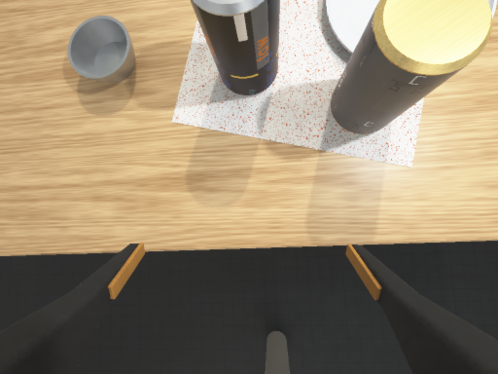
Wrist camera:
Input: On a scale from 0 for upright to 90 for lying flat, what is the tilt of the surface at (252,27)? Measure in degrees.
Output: About 0 deg
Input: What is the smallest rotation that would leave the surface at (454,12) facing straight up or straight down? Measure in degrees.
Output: About 0 deg
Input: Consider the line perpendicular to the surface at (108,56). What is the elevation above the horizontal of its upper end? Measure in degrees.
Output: About 90 deg
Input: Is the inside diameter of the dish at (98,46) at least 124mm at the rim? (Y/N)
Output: N
